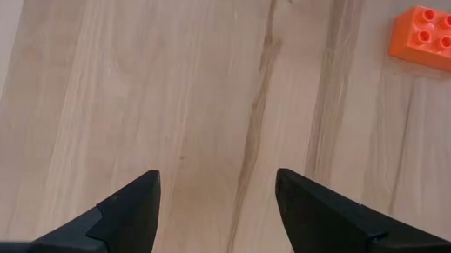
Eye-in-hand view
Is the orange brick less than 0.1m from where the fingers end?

No.

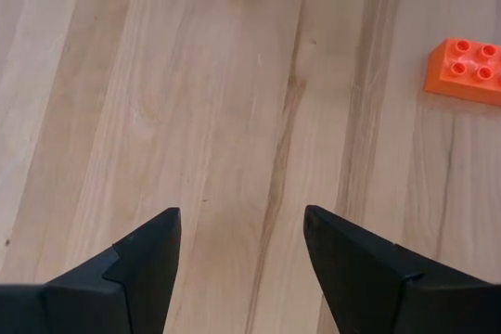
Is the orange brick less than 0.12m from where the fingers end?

No.

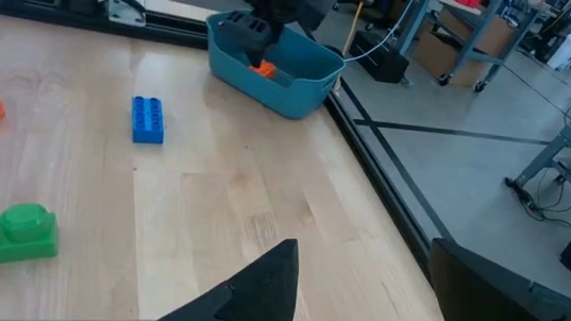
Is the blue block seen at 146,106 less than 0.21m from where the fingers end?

No.

